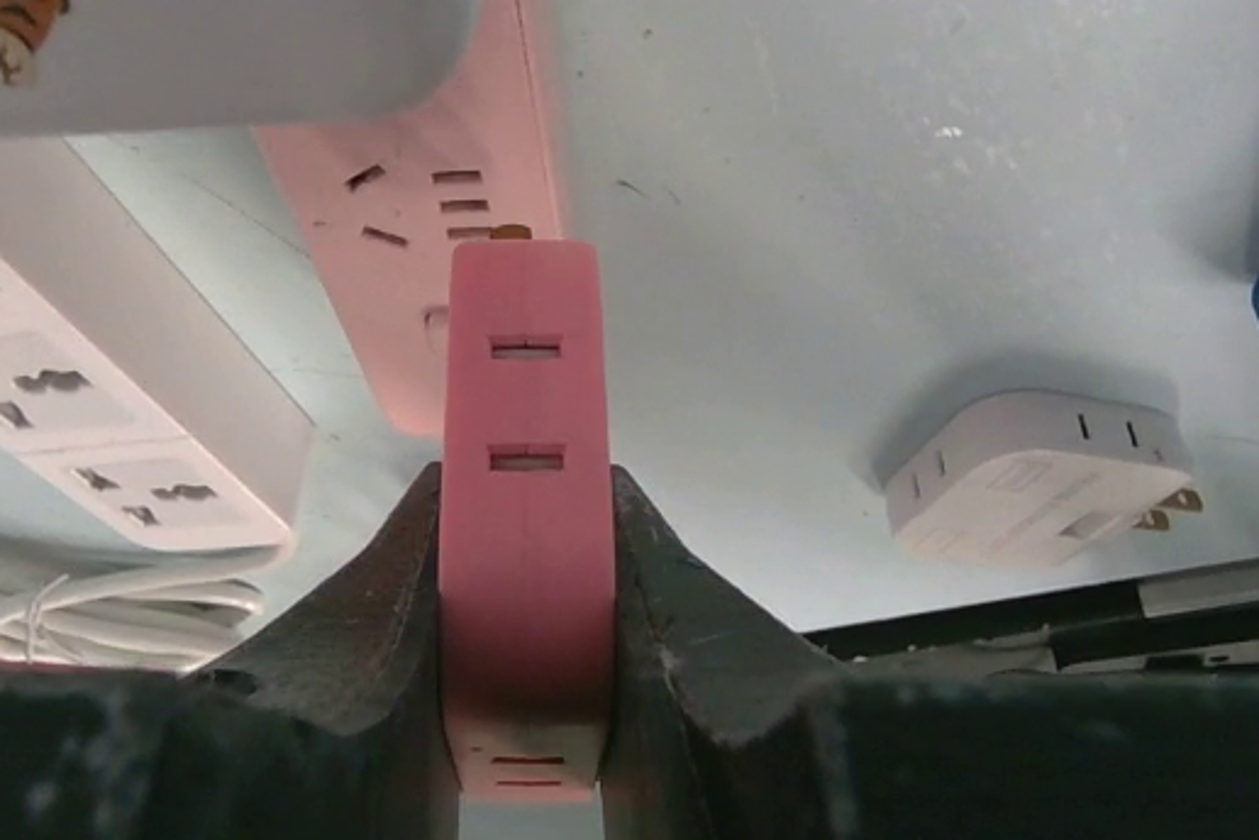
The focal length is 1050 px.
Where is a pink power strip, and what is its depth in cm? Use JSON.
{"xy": [523, 457], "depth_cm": 11.7}
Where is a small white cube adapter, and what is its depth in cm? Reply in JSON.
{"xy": [1047, 470], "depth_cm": 24.6}
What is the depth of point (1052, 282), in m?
0.214
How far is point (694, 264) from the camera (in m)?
0.217
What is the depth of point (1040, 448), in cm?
23.9
